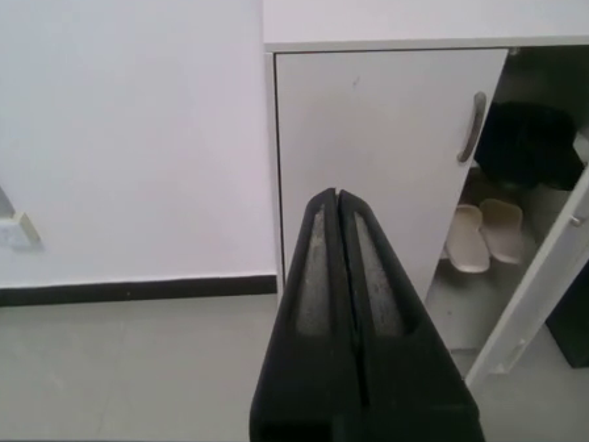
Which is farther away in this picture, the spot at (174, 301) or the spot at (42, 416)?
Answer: the spot at (174, 301)
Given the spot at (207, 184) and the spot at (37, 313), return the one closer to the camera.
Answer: the spot at (207, 184)
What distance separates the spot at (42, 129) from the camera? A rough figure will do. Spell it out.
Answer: eighty-nine centimetres
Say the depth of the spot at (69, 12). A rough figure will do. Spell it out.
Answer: seventy-four centimetres
